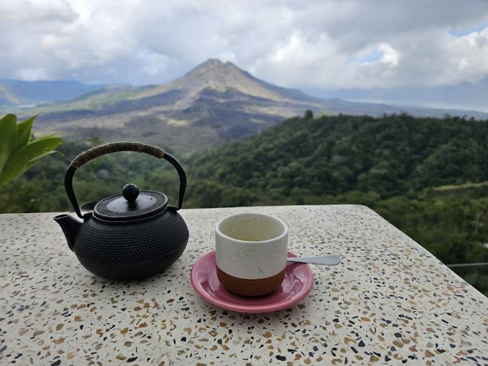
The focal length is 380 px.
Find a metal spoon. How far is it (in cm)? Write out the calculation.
Location: (317, 260)
Edges: (286, 259), (340, 260)
Span in the image = √((340 − 286)² + (260 − 259)²) = 54 px
Real span ≈ 6.8 cm
Depth = focal length × real span / span in the image = 380 × 6.8 / 54 = 47.9 cm
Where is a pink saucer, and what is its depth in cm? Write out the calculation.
Location: (247, 304)
Edges: (192, 284), (309, 290)
Span in the image = √((309 − 192)² + (290 − 284)²) = 117 px
Real span ≈ 13.9 cm
Depth = focal length × real span / span in the image = 380 × 13.9 / 117 = 45.1 cm
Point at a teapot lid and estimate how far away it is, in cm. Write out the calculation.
Location: (130, 205)
Edges: (93, 211), (167, 198)
Span in the image = √((167 − 93)² + (211 − 198)²) = 75 px
Real span ≈ 9.5 cm
Depth = focal length × real span / span in the image = 380 × 9.5 / 75 = 48.1 cm
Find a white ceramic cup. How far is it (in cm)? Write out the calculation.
Location: (251, 252)
Edges: (251, 213), (251, 296)
Span in the image = 296 − 213 = 83 px
Real span ≈ 9.2 cm
Depth = focal length × real span / span in the image = 380 × 9.2 / 83 = 42.1 cm
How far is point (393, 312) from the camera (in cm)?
44.4
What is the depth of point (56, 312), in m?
0.441
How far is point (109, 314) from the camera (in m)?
0.436
